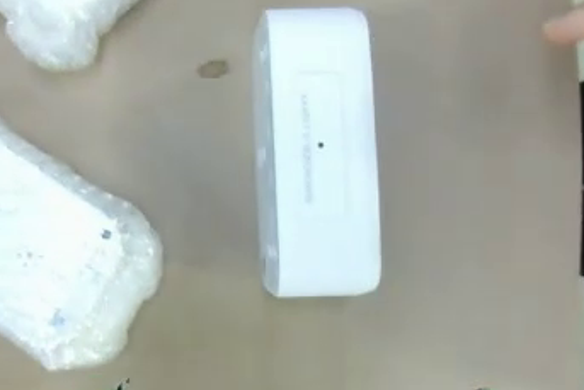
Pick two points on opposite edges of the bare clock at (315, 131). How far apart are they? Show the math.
Real size ≈ 13.0 cm
Endpoints: (312, 9), (321, 295)
Apparent size = √((321 − 312)² + (295 − 9)²) = 286 px
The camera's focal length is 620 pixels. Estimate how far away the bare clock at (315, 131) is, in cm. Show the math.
Distance = focal length × real size / apparent size = 620 × 13.0 / 286 = 28.2 cm
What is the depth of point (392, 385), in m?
0.350
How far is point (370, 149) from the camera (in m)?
0.271
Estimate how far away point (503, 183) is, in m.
0.361
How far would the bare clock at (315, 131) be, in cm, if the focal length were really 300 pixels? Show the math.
Distance = focal length × real size / apparent size = 300 × 13.0 / 286 = 13.6 cm
